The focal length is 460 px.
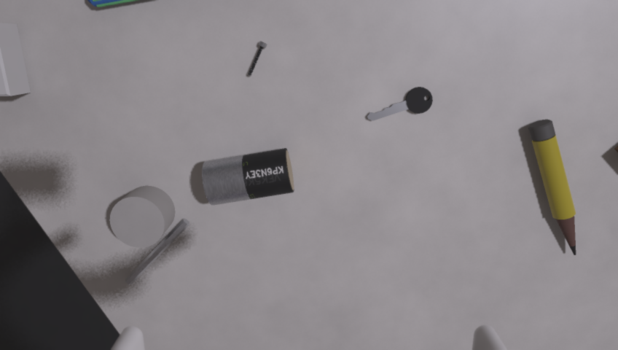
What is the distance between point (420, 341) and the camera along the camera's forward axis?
392mm

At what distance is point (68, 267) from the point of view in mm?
1157

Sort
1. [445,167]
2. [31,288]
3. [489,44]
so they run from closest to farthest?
[489,44] → [445,167] → [31,288]

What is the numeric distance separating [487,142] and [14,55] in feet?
1.133

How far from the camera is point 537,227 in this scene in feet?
1.188

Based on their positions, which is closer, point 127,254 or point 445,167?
point 445,167

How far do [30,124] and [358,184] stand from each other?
253 millimetres

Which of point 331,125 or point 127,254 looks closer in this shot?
point 331,125

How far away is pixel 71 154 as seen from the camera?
0.350m

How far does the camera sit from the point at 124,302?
38.5 cm

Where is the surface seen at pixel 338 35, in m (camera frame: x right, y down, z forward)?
(0.021, -0.099, 0.324)

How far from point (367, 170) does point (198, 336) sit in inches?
8.02

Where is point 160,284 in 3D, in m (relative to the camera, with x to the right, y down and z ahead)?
(-0.123, 0.090, 0.380)

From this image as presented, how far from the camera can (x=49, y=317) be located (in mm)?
1197

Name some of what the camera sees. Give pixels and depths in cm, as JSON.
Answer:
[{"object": "battery", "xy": [248, 176], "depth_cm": 32.0}, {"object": "marker", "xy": [554, 178], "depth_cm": 33.5}, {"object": "key", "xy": [409, 103], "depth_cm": 33.3}, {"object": "cylinder", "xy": [142, 216], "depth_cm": 33.5}, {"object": "bolt", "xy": [256, 57], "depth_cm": 32.5}]

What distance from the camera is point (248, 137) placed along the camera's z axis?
0.345 metres

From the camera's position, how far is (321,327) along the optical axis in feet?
1.278

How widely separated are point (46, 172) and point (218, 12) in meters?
0.183
